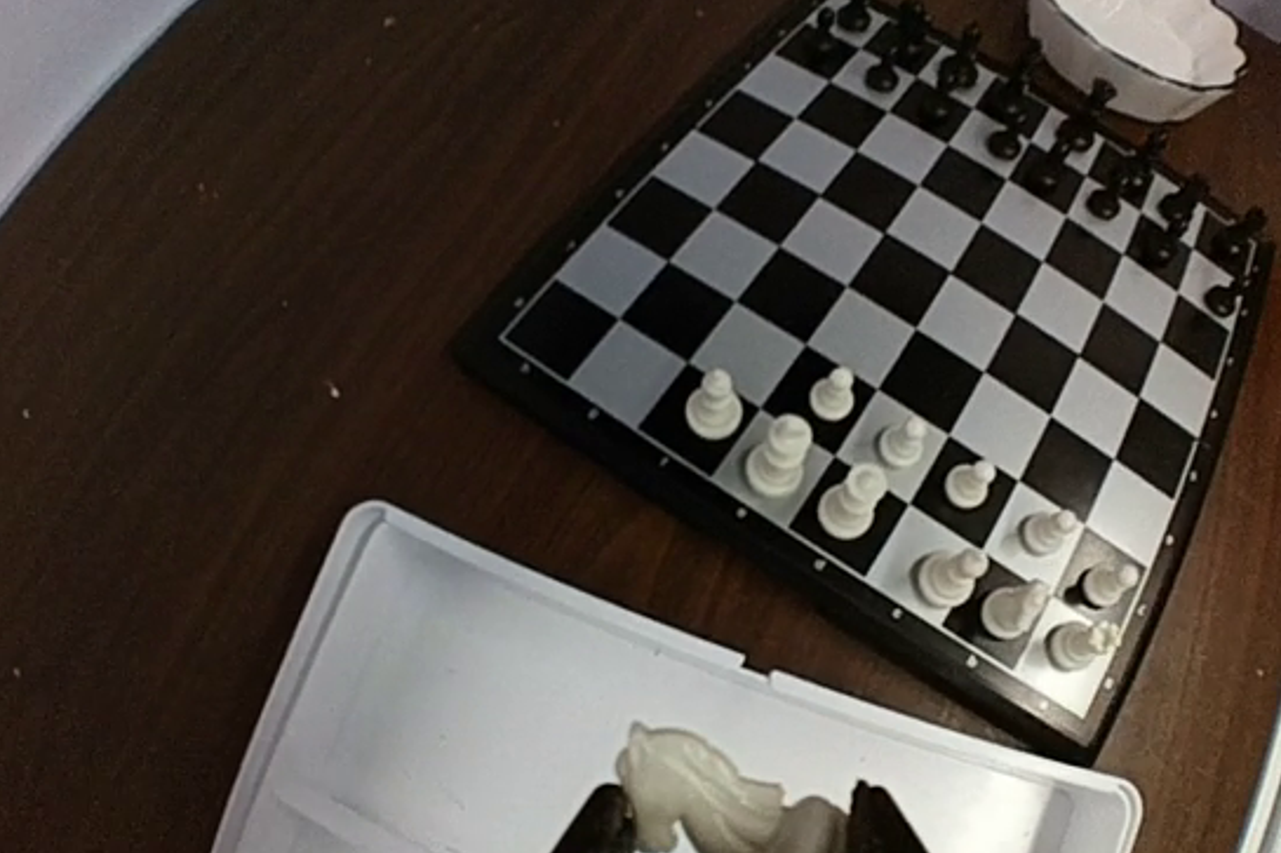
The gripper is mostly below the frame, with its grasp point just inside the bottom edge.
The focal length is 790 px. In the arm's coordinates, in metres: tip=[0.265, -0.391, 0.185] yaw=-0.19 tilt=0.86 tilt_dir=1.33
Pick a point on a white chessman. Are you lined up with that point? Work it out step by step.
White chessman: at (715, 412)
Where the gripper would land if it went straight down: (742, 823)
Gap right in the image ≈ -0.002 m
Gap up in the image ≈ 0.121 m
Image right, in the arm's axes = (cos(yaw), sin(yaw)) = (cos(-0.19), sin(-0.19)) = (0.982, -0.189)
Image up, in the arm's axes = (-sin(yaw), cos(yaw)) = (0.189, 0.982)
Move = gap right × image right + gap up × image up = -0.002 × (0.982, -0.189) + 0.121 × (0.189, 0.982) = (0.021, 0.119) m
Target = tip + move = (0.265, -0.391) + (0.021, 0.119) = (0.286, -0.272) m
Distance to move = √(0.021² + 0.119²) = 0.121 m
Lined up (within 0.02 m)? 0.121 ≥ 0.02, so no
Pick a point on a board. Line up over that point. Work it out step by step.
Board: at (802, 226)
Where the gripper would land if it went straight down: (742, 823)
Gap right in the image ≈ 0.032 m
Gap up in the image ≈ 0.210 m
Image right, in the arm's axes = (cos(yaw), sin(yaw)) = (cos(-0.19), sin(-0.19)) = (0.982, -0.189)
Image up, in the arm's axes = (-sin(yaw), cos(yaw)) = (0.189, 0.982)
Move = gap right × image right + gap up × image up = 0.032 × (0.982, -0.189) + 0.210 × (0.189, 0.982) = (0.071, 0.200) m
Target = tip + move = (0.265, -0.391) + (0.071, 0.200) = (0.336, -0.191) m
Distance to move = √(0.071² + 0.200²) = 0.212 m
Lined up before moving (within 0.02 m)? 0.212 ≥ 0.02, so no
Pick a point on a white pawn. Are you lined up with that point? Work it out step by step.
White pawn: at (776, 461)
Where the gripper would land if it went straight down: (742, 823)
Gap right in the image ≈ 0.017 m
Gap up in the image ≈ 0.099 m
Image right, in the arm's axes = (cos(yaw), sin(yaw)) = (cos(-0.19), sin(-0.19)) = (0.982, -0.189)
Image up, in the arm's axes = (-sin(yaw), cos(yaw)) = (0.189, 0.982)
Move = gap right × image right + gap up × image up = 0.017 × (0.982, -0.189) + 0.099 × (0.189, 0.982) = (0.035, 0.094) m
Target = tip + move = (0.265, -0.391) + (0.035, 0.094) = (0.300, -0.297) m
Distance to move = √(0.035² + 0.094²) = 0.100 m
Lined up (within 0.02 m)? 0.100 ≥ 0.02, so no
